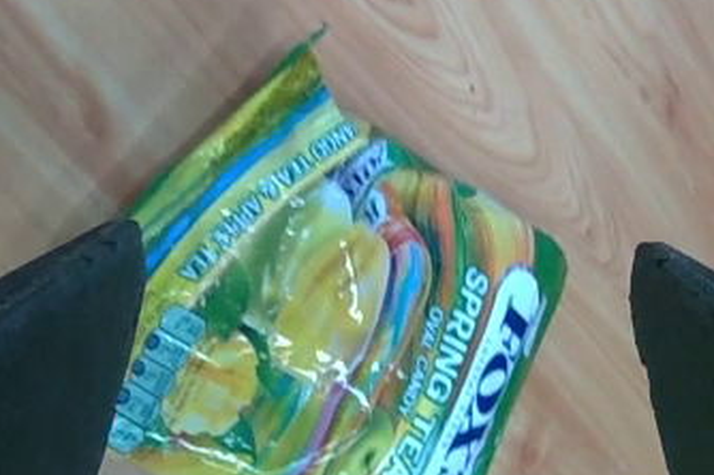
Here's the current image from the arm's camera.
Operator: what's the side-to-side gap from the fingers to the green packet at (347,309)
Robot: Left 1.2cm.
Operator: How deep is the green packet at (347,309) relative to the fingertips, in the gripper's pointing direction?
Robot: 3.8cm.
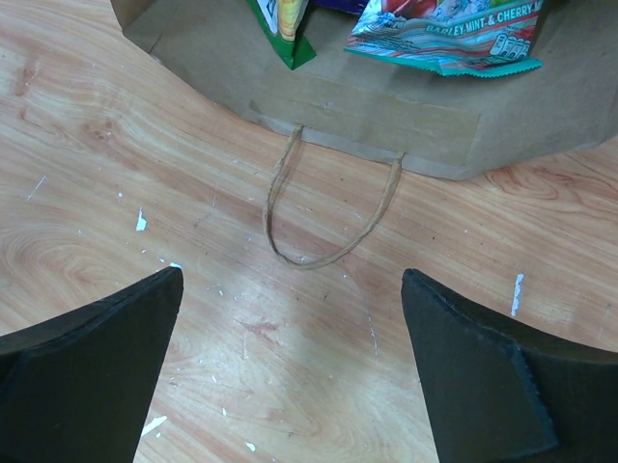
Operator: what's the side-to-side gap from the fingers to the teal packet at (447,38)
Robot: Right 8.6cm.
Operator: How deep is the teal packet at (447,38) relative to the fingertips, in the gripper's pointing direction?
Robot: 13.7cm.
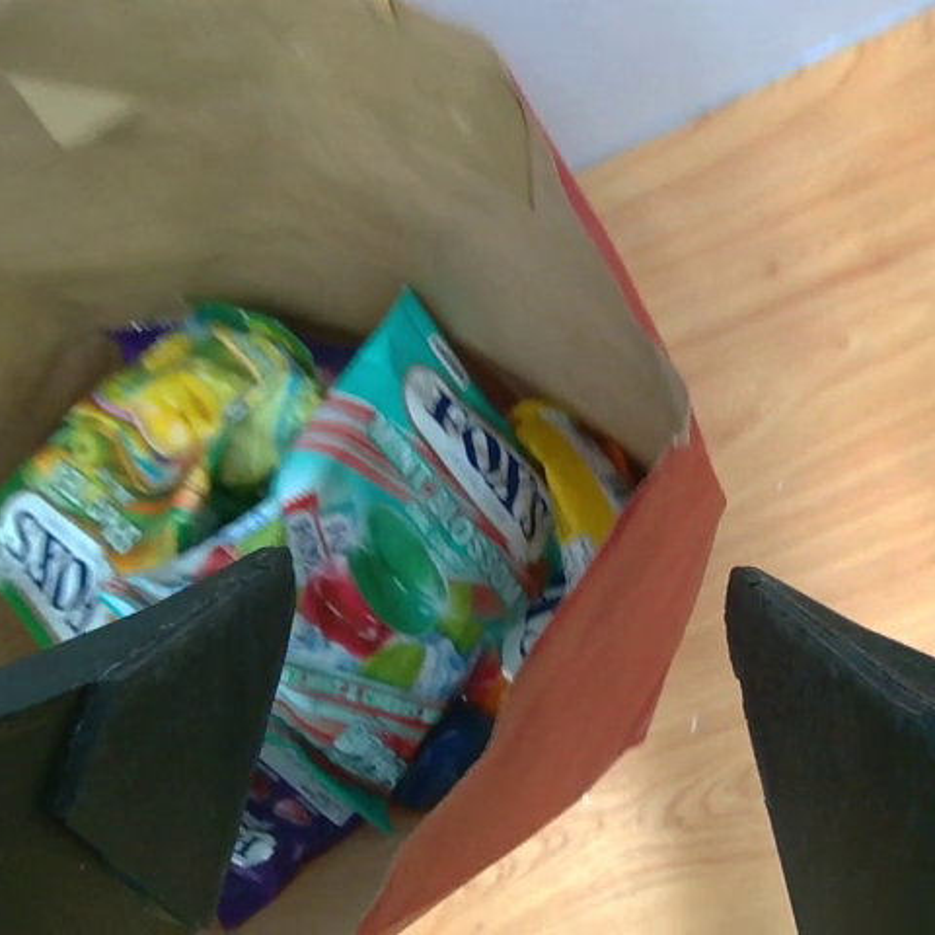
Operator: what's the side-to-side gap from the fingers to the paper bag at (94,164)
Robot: Left 13.1cm.
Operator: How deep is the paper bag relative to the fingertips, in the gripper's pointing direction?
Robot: 13.9cm.
